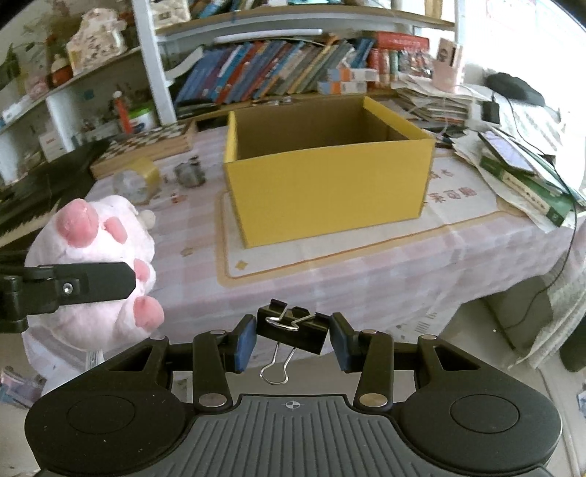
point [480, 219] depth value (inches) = 13.5
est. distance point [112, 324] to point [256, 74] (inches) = 32.1
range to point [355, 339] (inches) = 3.9
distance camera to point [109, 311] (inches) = 4.1
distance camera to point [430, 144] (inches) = 10.9
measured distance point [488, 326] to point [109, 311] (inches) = 49.9
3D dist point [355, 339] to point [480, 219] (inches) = 14.2
